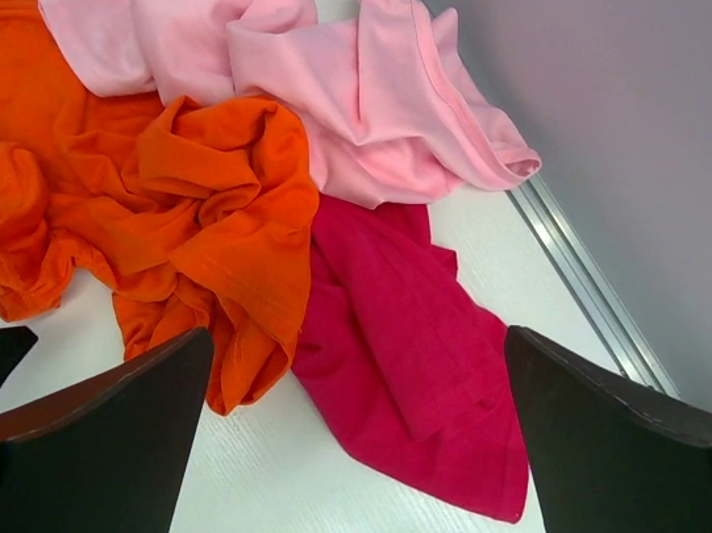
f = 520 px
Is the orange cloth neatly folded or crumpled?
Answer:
Crumpled.
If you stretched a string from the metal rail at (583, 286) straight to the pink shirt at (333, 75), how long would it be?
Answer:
29.1 cm
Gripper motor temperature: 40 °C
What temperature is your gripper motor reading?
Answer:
My gripper motor is reading 40 °C.
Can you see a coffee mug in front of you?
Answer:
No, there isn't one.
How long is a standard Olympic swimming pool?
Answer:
A standard Olympic swimming pool is 50 metres long.
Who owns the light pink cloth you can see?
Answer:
I can't tell from the photo.
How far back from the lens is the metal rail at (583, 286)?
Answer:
46.7 cm
